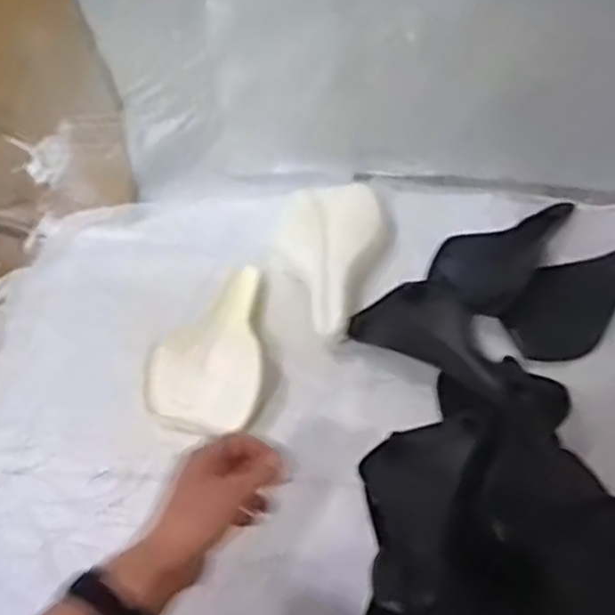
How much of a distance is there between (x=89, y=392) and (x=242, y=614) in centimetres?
30.9

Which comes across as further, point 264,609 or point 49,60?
point 49,60

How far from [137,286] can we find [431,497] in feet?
1.490

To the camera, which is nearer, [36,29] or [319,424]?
[319,424]

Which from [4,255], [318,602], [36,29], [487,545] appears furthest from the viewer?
[4,255]

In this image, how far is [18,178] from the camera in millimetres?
994

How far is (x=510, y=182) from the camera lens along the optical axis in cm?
87.1

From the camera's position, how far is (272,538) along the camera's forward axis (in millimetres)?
625

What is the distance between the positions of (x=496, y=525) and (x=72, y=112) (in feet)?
2.368

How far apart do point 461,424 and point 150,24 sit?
0.546 m

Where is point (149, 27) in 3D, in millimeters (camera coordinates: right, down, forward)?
(-179, -312, 765)

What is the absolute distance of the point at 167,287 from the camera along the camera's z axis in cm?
81.9

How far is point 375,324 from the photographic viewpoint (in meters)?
0.761

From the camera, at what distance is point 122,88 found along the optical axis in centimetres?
83.7

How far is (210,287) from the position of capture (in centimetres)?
81.4

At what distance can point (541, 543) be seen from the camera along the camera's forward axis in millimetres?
530

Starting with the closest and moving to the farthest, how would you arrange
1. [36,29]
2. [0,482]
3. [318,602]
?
[318,602] → [0,482] → [36,29]

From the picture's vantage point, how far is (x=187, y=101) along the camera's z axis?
839mm

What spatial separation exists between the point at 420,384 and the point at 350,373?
78 mm

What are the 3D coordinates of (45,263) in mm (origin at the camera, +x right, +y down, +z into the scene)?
(-365, -61, 908)

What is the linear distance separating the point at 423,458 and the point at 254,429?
186 millimetres

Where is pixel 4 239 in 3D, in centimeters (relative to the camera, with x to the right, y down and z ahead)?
(-50.0, -11.2, 107.2)

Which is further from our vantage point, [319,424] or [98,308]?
[98,308]
